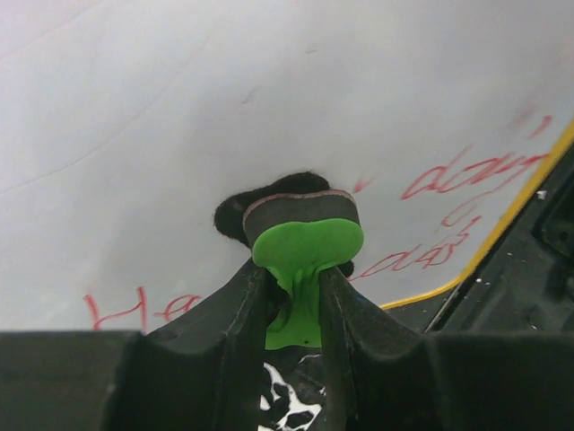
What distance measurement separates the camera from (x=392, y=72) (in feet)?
0.314

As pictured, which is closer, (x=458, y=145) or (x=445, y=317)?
(x=458, y=145)

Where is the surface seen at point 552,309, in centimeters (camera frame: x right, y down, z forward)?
(17.4, 6.1, 24.5)

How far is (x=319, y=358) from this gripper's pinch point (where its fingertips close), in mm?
121

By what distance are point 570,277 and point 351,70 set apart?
233mm

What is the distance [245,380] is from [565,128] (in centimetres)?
13.4

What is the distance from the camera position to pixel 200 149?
10.4 centimetres

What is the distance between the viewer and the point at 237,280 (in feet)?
0.381

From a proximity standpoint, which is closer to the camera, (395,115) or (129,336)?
(129,336)

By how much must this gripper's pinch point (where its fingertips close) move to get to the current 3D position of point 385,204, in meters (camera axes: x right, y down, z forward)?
(0.035, -0.023, -0.006)

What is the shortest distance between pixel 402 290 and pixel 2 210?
18.5 cm

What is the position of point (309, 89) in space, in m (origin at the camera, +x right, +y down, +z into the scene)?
(0.006, -0.031, 0.095)

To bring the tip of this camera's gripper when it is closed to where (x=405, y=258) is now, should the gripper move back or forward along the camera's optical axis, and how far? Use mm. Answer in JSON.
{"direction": "forward", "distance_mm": 35}

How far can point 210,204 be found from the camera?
122mm

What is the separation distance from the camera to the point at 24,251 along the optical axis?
4.61 inches

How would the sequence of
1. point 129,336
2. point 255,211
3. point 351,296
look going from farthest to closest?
point 255,211 → point 351,296 → point 129,336

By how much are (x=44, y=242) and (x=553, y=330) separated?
0.286 metres

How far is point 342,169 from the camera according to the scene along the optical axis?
12.2 centimetres

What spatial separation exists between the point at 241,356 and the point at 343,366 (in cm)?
2.2

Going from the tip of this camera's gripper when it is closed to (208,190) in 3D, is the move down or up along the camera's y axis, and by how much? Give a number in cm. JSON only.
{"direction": "up", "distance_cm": 2.6}

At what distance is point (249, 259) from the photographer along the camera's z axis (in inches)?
5.40

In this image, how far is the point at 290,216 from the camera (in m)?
0.117

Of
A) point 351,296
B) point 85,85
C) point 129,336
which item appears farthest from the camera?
point 351,296

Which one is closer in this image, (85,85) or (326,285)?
(85,85)

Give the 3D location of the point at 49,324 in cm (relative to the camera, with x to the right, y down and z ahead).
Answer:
(-9.2, 4.2, 15.1)

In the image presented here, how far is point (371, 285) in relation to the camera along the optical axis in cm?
20.0
